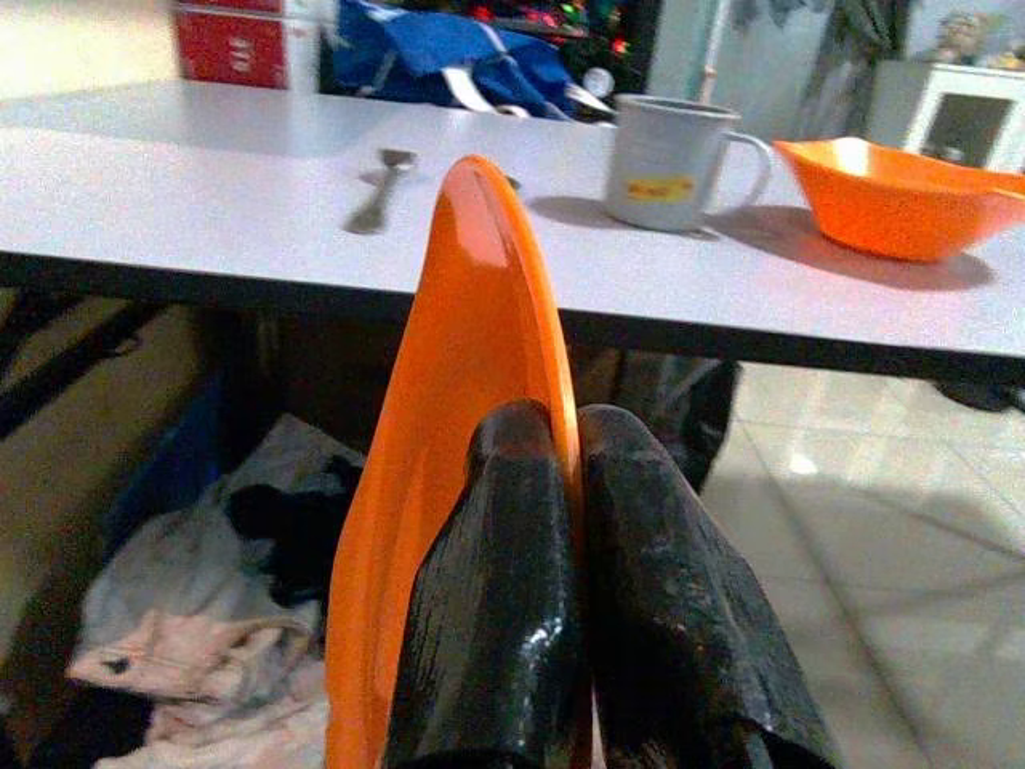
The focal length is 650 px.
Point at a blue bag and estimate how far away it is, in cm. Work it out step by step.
Pixel: (393, 52)
Endpoints: (335, 43), (570, 82)
Apparent span = √((570 − 335)² + (82 − 43)²) = 238 px
True span ≈ 37.6 cm
Depth = focal length × true span / apparent span = 650 × 37.6 / 238 = 102.7 cm
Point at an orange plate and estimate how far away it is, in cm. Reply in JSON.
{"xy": [963, 199], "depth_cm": 39.7}
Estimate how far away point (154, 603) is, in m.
0.642
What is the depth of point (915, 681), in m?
0.940
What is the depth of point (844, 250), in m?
0.447
